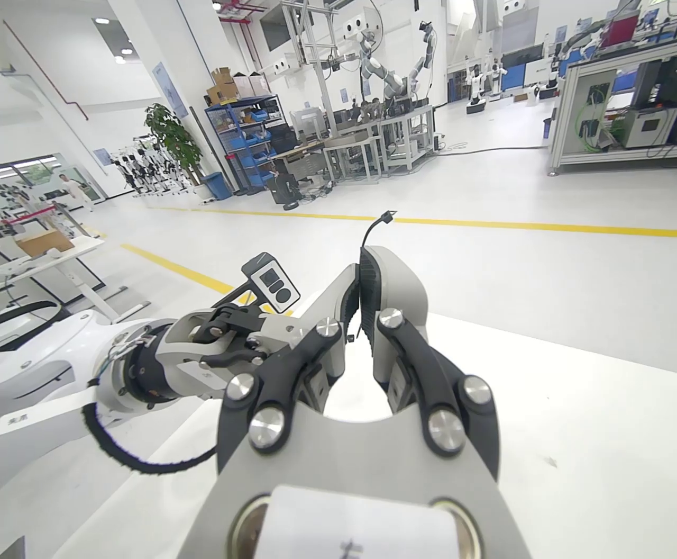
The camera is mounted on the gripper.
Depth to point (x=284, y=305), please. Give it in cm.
approx. 27.6 centimetres
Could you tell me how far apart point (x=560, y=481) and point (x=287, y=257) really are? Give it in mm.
approx. 2259 millimetres
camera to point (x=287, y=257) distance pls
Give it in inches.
approx. 90.7 inches
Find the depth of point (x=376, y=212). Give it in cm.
approx. 276.7 centimetres
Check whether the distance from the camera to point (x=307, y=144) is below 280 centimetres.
nope
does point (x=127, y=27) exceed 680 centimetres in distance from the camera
nope
